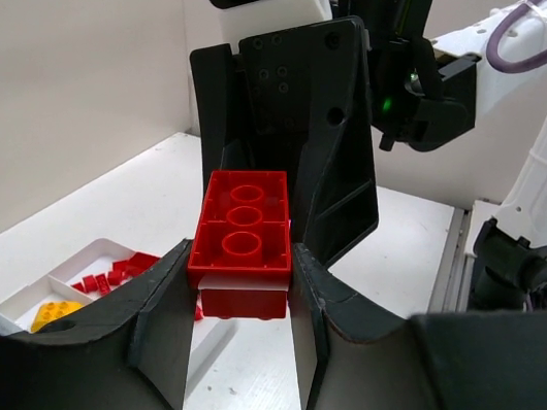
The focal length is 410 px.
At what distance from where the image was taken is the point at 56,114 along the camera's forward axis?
0.717 meters

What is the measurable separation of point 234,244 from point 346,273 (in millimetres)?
546

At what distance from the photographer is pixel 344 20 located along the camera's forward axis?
17.3 cm

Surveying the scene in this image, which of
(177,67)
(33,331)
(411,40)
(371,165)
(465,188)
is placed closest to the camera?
(371,165)

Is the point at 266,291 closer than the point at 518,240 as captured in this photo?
Yes

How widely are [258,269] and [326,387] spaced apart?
0.055m

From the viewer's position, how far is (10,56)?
61.1cm

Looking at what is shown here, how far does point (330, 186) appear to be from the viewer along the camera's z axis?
0.182 m

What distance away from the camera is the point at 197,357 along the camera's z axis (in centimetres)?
48.1

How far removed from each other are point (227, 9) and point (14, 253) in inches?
24.74

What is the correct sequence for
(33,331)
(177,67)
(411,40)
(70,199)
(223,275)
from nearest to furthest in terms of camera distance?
(223,275)
(411,40)
(33,331)
(70,199)
(177,67)

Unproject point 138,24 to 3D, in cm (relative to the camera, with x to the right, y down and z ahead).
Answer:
(-28.1, -37.8, 82.7)

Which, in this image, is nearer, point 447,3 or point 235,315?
point 235,315

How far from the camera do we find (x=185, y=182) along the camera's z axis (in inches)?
33.86

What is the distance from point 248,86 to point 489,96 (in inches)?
8.11

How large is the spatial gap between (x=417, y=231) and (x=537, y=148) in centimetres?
31.5

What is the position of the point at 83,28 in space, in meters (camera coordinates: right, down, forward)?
(-0.345, -0.320, 0.711)

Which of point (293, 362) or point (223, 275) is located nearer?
point (223, 275)

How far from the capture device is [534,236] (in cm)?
49.3

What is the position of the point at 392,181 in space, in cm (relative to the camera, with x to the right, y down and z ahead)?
(26.5, -5.2, 91.2)

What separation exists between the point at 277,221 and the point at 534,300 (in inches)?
23.67

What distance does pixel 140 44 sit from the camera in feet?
2.792

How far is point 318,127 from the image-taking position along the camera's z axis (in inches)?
6.88
